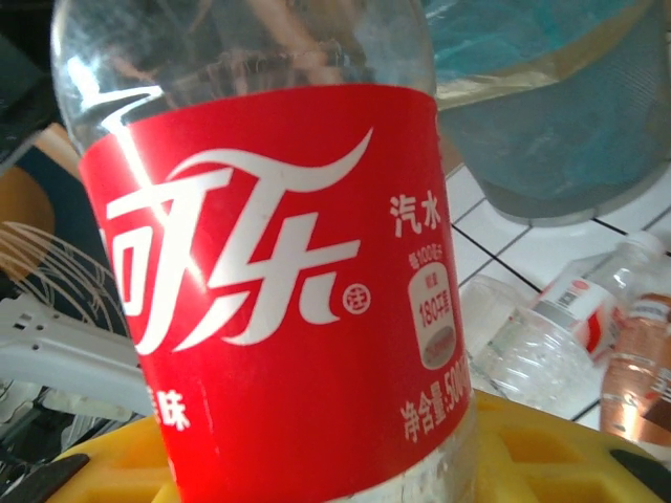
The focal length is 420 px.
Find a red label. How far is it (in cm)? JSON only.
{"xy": [274, 222], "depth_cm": 4.9}
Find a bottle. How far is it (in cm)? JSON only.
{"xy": [537, 358], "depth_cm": 35.5}
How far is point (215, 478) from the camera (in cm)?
5.1
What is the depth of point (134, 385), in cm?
37.5
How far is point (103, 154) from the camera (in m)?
0.053
